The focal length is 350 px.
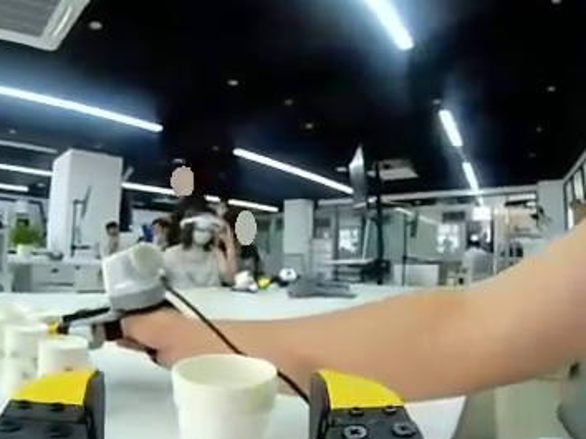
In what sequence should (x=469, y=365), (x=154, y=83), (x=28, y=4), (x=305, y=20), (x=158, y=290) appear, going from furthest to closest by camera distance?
(x=154, y=83) > (x=305, y=20) > (x=28, y=4) > (x=158, y=290) > (x=469, y=365)

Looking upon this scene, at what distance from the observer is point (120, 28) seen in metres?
2.272

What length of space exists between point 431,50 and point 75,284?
3.651 meters

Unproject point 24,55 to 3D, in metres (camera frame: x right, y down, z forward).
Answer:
(-2.387, -1.562, 2.259)

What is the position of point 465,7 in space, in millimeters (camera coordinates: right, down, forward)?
(1447, -1577, 2115)

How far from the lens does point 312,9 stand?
2311 mm

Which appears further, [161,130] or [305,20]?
[161,130]

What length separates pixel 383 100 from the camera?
145.49 inches

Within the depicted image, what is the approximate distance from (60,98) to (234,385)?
4021 mm

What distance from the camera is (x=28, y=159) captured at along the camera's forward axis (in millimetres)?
4439

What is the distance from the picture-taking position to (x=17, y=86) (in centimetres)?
270.4

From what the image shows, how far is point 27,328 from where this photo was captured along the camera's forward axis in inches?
11.28

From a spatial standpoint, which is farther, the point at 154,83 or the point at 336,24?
the point at 154,83

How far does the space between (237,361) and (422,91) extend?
12.639ft

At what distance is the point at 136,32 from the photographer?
93.04 inches

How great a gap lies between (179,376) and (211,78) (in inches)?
134.63

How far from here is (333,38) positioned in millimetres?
2684

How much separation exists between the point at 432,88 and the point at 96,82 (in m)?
3.534

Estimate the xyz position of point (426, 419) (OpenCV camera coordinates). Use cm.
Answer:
(16.4, 22.1, 33.2)

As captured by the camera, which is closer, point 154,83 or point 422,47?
point 422,47

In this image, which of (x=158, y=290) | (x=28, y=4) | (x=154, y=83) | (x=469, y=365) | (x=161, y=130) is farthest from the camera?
(x=161, y=130)

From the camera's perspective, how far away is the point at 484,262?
448.3 cm

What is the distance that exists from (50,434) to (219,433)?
0.155 m
